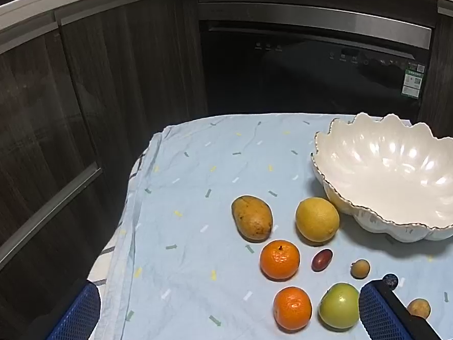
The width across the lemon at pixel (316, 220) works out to 5.5 centimetres.
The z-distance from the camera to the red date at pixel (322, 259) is 36.2 centimetres.
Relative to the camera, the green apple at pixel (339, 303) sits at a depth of 28.6 centimetres.
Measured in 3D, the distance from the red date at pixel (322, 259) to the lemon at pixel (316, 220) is 4.9 centimetres.
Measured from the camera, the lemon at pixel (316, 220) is 37.4 centimetres away.
